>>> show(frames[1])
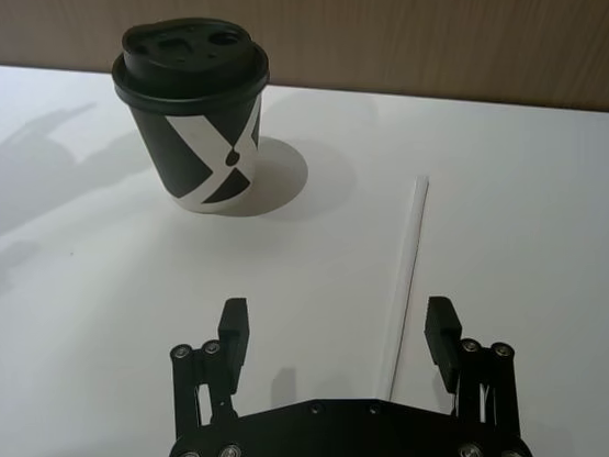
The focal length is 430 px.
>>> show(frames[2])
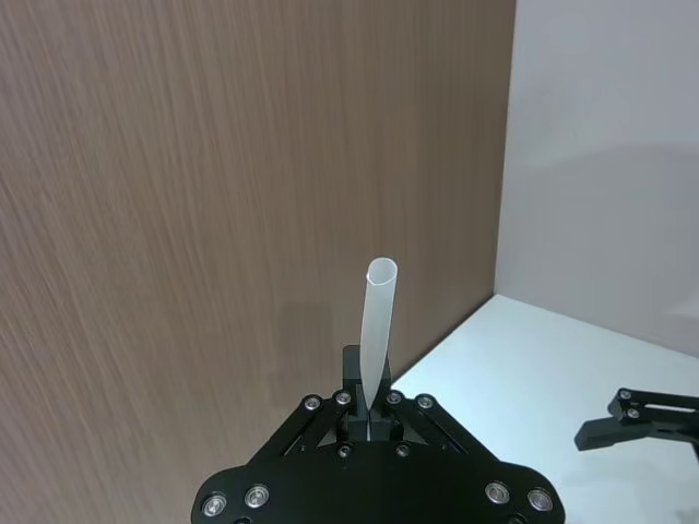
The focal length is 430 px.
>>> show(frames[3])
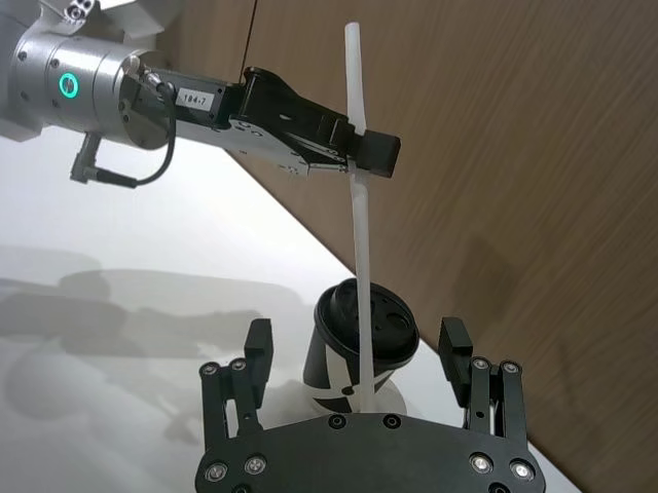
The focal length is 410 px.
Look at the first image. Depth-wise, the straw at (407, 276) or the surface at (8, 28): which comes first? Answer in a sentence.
Looking at the straw at (407, 276) and the surface at (8, 28), the camera sits closer to the straw at (407, 276).
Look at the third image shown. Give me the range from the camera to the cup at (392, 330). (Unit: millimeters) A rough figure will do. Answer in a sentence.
The cup at (392, 330) has a depth from the camera of 321 millimeters.
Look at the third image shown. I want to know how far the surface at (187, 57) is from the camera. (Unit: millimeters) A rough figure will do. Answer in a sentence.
Relative to the camera, the surface at (187, 57) sits at a depth of 813 millimeters.
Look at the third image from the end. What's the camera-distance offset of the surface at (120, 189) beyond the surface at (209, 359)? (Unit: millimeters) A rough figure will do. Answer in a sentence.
The depth gap between the surface at (209, 359) and the farther surface at (120, 189) is 171 millimeters.
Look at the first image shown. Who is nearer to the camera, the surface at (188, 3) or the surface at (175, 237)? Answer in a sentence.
Of the surface at (188, 3) and the surface at (175, 237), the camera is closer to the surface at (175, 237).
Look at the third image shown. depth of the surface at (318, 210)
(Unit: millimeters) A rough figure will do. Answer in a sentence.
The surface at (318, 210) lies at roughly 593 millimeters from the camera.
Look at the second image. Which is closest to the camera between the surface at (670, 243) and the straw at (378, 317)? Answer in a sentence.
Between the surface at (670, 243) and the straw at (378, 317), the lens is nearest to the straw at (378, 317).
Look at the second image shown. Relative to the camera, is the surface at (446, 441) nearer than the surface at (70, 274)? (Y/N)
Y
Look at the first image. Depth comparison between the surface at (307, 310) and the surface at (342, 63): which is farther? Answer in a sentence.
Between the surface at (307, 310) and the surface at (342, 63), the more distant from the lens is the surface at (342, 63).
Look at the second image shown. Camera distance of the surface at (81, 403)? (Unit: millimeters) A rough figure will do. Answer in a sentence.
The surface at (81, 403) sits 276 millimeters from the camera.
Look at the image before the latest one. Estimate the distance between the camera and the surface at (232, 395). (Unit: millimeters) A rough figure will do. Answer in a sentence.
The picture puts the surface at (232, 395) at a depth of 372 millimeters.
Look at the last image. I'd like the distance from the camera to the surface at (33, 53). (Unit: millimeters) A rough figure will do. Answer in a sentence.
From the lens, the surface at (33, 53) is about 246 millimeters away.
